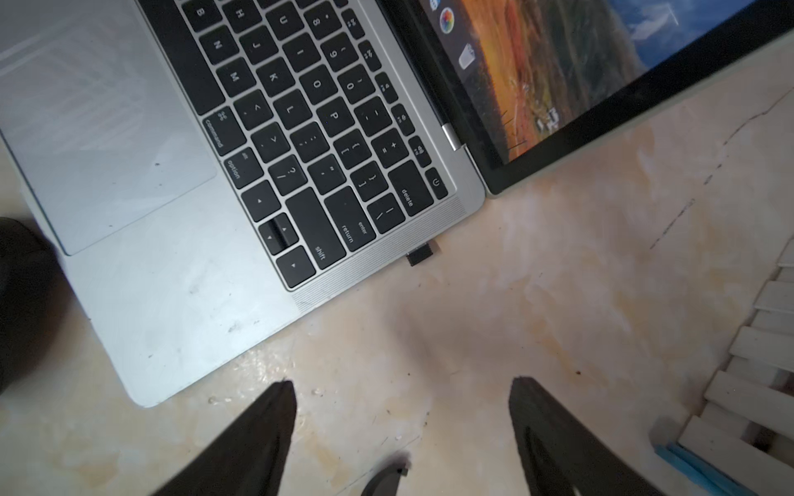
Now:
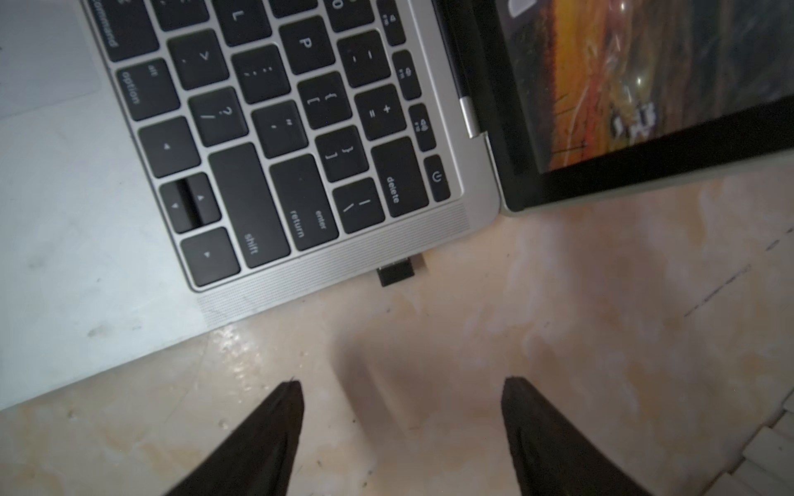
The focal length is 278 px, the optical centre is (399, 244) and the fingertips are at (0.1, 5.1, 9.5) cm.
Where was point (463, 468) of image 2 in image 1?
[499, 399]
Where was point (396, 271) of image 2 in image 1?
[419, 254]
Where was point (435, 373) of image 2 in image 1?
[463, 327]
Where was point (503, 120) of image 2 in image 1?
[474, 134]
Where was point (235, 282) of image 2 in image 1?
[314, 280]
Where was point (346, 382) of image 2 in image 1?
[398, 345]
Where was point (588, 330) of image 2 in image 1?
[574, 272]
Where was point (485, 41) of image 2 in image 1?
[450, 86]
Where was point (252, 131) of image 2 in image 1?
[309, 179]
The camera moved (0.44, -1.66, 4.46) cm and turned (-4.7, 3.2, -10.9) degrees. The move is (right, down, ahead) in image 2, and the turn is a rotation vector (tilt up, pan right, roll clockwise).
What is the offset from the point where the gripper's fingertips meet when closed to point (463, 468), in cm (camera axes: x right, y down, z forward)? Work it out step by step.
In image 1: (499, 399)
Lens distortion: small
With the camera's turn undone = (499, 399) rotated by (4.7, -3.2, 10.9) degrees = (451, 382)
Parallax in y = 382 - 468 = -86 px
Pixels from centre = 382 - 244 = 138 px
Depth = (focal length · move down - pixels from centre · move ahead) / parallax = (278 · (-1.66) - 138 · 4.46) / (-86) = (-461.48 - 615.48) / (-86) = -1076.96 / (-86) = 12.5 cm
Right of the camera ≈ 2.9 cm
Down from the camera ≈ 9.4 cm
From the fingertips = (right, down, depth) - fingertips = (2.9, 9.4, 12.5) - (0.1, 5.1, 9.5) = (2.8, 4.3, 3.0) cm
Between the fingers? no
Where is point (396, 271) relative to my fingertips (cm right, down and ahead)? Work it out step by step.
In image 1: (419, 254)
Lens distortion: small
With the camera's turn undone = (419, 254) rotated by (4.7, -3.2, 10.9) degrees = (403, 233)
Parallax in y = 233 - 271 = -38 px
Pixels from centre = 233 - 244 = -11 px
Depth = (focal length · move down - pixels from centre · move ahead) / parallax = (278 · (-1.66) - (-11) · 4.46) / (-38) = (-461.48 - (-49.06)) / (-38) = -412.42 / (-38) = 10.9 cm
Right of the camera = (x - centre x) · depth / focal length = (396 - 399) · 10.9 / 278 = -0.1 cm
Down from the camera = (y - centre y) · depth / focal length = (271 - 244) · 10.9 / 278 = 1.1 cm
From the fingertips = (right, down, depth) - fingertips = (-0.1, 1.1, 10.9) - (0.1, 5.1, 9.5) = (-0.2, -4.0, 1.4) cm
Between the fingers? no
